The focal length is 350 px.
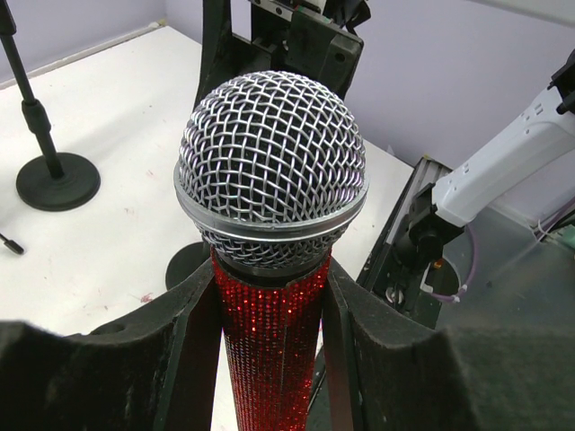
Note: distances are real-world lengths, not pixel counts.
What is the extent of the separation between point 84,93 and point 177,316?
0.737 m

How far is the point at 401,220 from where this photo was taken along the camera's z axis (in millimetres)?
678

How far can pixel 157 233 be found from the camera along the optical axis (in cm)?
53.4

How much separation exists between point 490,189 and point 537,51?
1.098 feet

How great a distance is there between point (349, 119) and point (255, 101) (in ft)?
0.083

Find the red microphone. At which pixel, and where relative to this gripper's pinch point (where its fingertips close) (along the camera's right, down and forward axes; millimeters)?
[274, 180], offset (3, -28, -70)

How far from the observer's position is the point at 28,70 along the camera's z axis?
66.8cm

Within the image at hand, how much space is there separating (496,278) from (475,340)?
28.68 inches

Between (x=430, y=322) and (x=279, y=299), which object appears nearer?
(x=279, y=299)

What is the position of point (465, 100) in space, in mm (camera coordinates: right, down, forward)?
(351, -239, 697)

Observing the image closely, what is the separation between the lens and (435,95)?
72.0cm

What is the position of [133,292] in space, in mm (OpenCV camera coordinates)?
(-211, 98, 472)

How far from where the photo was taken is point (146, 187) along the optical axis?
1.897 feet

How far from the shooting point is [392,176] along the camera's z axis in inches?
29.74

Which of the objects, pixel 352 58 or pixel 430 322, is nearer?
pixel 352 58

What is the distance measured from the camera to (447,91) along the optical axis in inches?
27.60

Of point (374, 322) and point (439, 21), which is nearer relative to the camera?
point (374, 322)

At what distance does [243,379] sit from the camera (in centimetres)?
13.9
